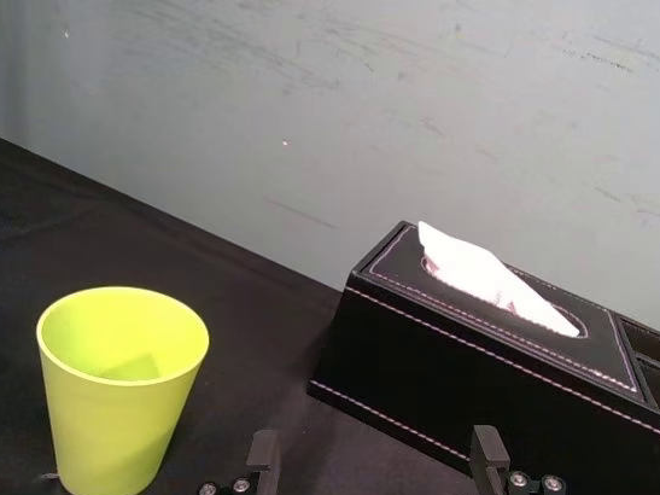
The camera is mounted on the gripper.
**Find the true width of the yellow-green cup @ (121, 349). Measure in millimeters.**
To grasp the yellow-green cup @ (121, 349), the gripper must open about 57 mm.

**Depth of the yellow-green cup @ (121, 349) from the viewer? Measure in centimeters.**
From where the picture was taken, the yellow-green cup @ (121, 349) is about 22.4 cm away.

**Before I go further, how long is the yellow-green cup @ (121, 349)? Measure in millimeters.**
Measured along its longest side, the yellow-green cup @ (121, 349) is about 93 mm.

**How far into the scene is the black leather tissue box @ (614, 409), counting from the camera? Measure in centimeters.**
Along the camera's viewing axis, the black leather tissue box @ (614, 409) is 24.7 cm out.

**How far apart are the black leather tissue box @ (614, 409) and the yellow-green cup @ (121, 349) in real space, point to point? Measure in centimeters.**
The distance of the black leather tissue box @ (614, 409) from the yellow-green cup @ (121, 349) is about 25.1 cm.

